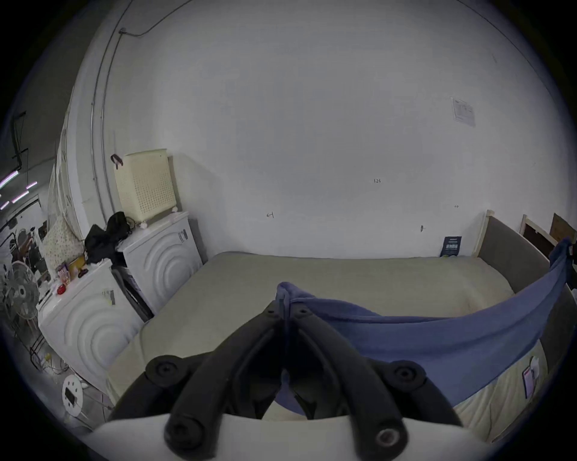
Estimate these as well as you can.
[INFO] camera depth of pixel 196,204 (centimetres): 116.0
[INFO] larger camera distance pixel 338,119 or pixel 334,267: pixel 334,267
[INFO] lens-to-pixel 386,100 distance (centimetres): 63.0
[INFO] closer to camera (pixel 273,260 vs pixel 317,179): pixel 317,179
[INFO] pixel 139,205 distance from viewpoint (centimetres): 78.1
